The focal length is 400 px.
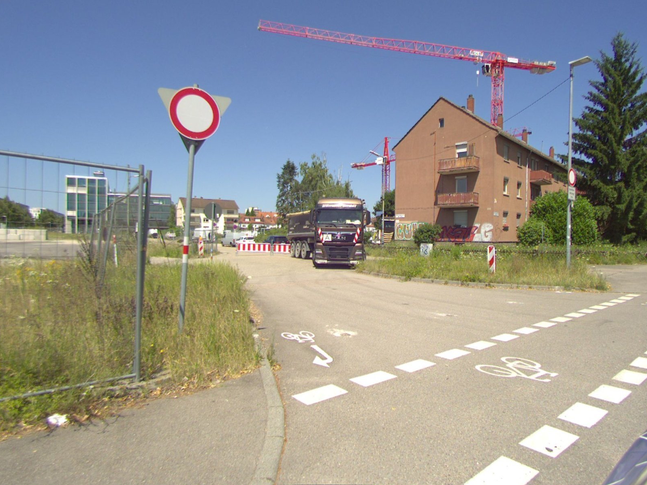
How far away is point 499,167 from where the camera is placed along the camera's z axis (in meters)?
32.2

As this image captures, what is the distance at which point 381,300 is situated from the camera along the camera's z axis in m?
9.88

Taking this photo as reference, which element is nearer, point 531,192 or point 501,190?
point 501,190

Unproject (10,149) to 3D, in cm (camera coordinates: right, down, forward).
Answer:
(-232, -66, 302)

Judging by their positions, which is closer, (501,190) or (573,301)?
(573,301)

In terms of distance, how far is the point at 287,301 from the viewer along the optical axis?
378 inches

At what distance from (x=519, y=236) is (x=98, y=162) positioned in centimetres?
3054

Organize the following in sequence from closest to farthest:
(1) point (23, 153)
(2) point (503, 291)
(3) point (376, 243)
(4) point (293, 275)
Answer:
(1) point (23, 153) < (2) point (503, 291) < (4) point (293, 275) < (3) point (376, 243)

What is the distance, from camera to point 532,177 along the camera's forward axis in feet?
124

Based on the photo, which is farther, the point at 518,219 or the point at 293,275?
the point at 518,219

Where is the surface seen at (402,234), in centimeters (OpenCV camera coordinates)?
(736, -72, 3707)

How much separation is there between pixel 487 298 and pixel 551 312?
2.15 m

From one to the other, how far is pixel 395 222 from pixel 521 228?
37.5 feet

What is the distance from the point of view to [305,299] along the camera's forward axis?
9971 mm

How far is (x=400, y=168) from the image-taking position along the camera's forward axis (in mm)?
37149

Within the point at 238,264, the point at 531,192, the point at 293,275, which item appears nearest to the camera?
the point at 293,275

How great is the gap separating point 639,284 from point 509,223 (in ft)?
75.0

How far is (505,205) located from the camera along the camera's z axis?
109ft

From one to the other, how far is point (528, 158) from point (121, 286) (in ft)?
127

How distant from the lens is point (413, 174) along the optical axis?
3622cm

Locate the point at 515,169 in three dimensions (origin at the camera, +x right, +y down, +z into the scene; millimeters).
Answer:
(16771, -6163, 34733)

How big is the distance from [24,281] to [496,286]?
11.6 meters

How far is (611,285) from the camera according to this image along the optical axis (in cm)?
1218
